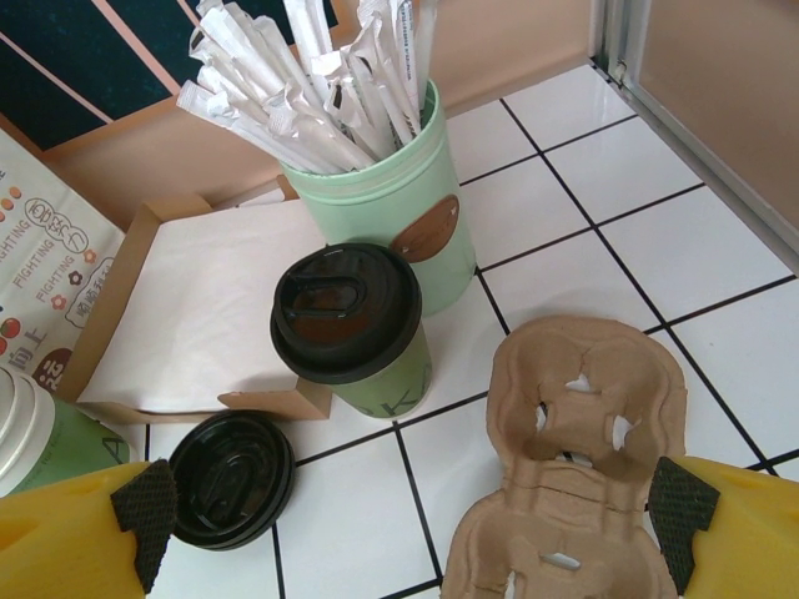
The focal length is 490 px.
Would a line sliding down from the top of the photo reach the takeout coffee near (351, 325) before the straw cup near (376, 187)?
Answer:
no
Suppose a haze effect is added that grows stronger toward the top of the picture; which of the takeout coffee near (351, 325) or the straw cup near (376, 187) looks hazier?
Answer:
the straw cup
